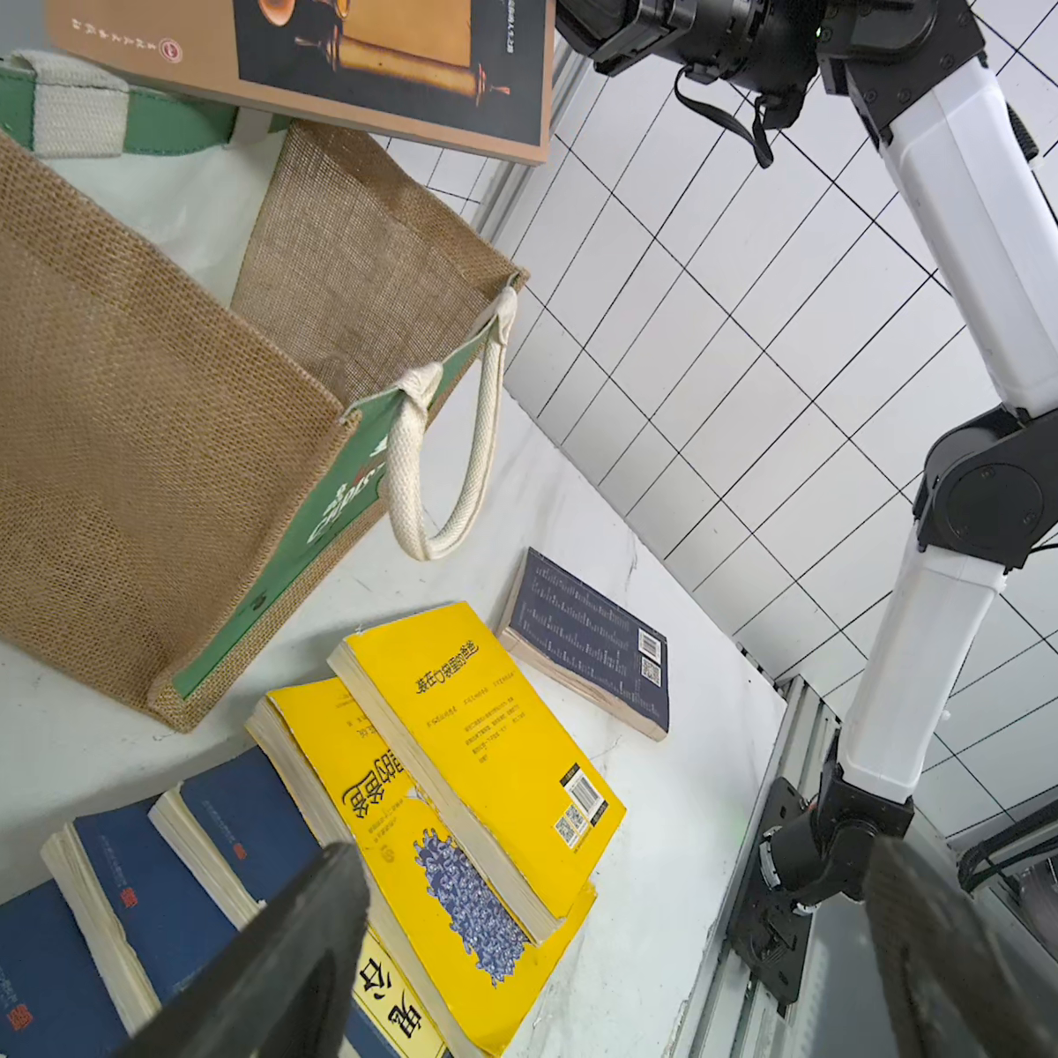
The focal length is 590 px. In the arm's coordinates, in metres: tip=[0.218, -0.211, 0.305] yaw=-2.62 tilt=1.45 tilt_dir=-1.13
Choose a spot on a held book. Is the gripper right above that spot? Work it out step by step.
Held book: at (324, 63)
Where the gripper would land: below the picture
Offset right in the picture ≈ -0.167 m
Offset up in the picture ≈ 0.294 m
Picture right, in the arm's axes = (cos(yaw), sin(yaw)) = (cos(-2.62), sin(-2.62)) = (-0.867, -0.498)
Picture up, in the arm's axes = (-sin(yaw), cos(yaw)) = (0.498, -0.867)
Move = offset right × picture right + offset up × picture up = -0.167 × (-0.867, -0.498) + 0.294 × (0.498, -0.867) = (0.291, -0.172) m
Target = tip + move = (0.218, -0.211) + (0.291, -0.172) = (0.509, -0.383) m
Distance to move = √(0.291² + (-0.172)²) = 0.338 m
Lined up (within 0.02 m)? 0.338 ≥ 0.02, so no
